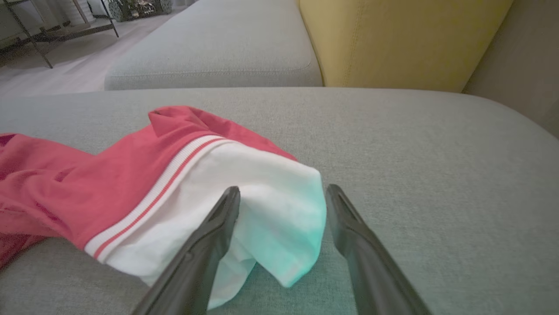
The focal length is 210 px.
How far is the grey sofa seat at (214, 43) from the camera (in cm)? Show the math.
Actual size: about 49.2 cm
Endpoints: (135, 45), (310, 42)
Apparent size = sqrt((310 - 135)^2 + (45 - 42)^2) = 175 px
Distance from the camera = focal length * actual size / apparent size = 210 * 49.2 / 175 = 59.0 cm
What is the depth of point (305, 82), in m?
0.526
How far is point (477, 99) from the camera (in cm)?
34.5
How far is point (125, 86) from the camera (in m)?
0.509
